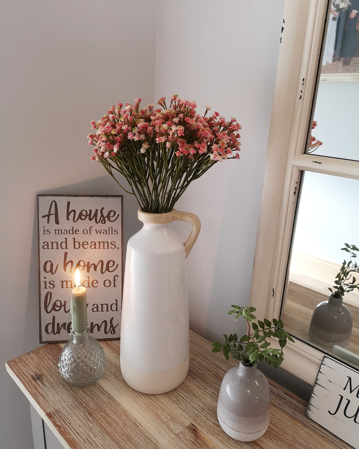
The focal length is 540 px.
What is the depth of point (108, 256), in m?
1.081
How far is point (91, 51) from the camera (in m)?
1.046
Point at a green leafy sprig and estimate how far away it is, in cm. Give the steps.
Pixel: (253, 340)
Edge pixels: (209, 343), (293, 341)
Apparent size = √((293 - 209)² + (343 - 341)²) = 84 px
Real size ≈ 13.0 cm
Distance from the camera = focal length × real size / apparent size = 540 × 13.0 / 84 = 83.6 cm
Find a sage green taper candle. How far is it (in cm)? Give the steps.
Pixel: (78, 306)
Edge pixels: (77, 268), (79, 333)
Apparent size = √((79 - 77)² + (333 - 268)²) = 65 px
Real size ≈ 11.2 cm
Distance from the camera = focal length × real size / apparent size = 540 × 11.2 / 65 = 93.0 cm
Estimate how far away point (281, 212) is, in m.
0.906
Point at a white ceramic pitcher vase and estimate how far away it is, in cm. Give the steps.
Pixel: (156, 305)
Edge pixels: (150, 392), (163, 214)
Apparent size = √((163 - 150)² + (392 - 214)²) = 178 px
Real size ≈ 29.8 cm
Distance from the camera = focal length × real size / apparent size = 540 × 29.8 / 178 = 90.4 cm
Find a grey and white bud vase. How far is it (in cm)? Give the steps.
Pixel: (244, 403)
Edge pixels: (243, 441), (244, 364)
Apparent size = √((244 - 243)² + (441 - 364)²) = 77 px
Real size ≈ 11.8 cm
Distance from the camera = focal length × real size / apparent size = 540 × 11.8 / 77 = 82.8 cm
